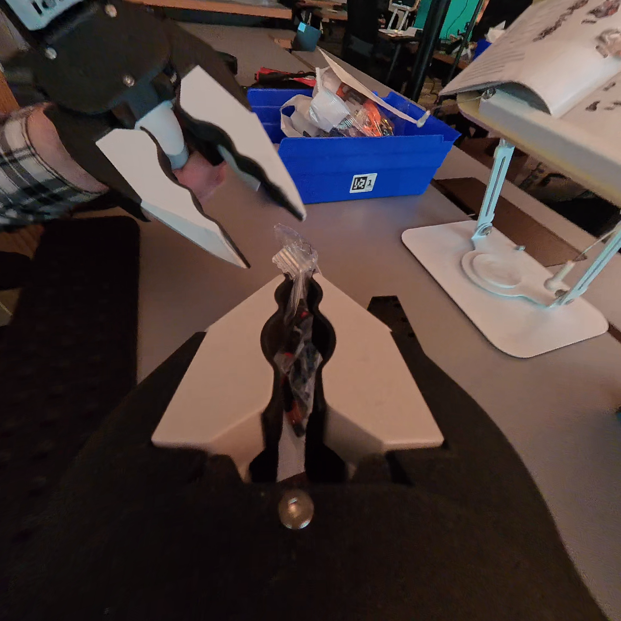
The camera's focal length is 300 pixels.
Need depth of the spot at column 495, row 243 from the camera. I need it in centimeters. 44.3 centimeters
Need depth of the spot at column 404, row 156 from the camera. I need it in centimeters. 44.7 centimeters
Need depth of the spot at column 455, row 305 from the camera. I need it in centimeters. 35.8 centimeters
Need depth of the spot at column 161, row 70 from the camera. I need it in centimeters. 15.8 centimeters
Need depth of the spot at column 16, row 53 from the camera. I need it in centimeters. 318.5 centimeters
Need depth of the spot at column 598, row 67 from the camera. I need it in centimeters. 24.9 centimeters
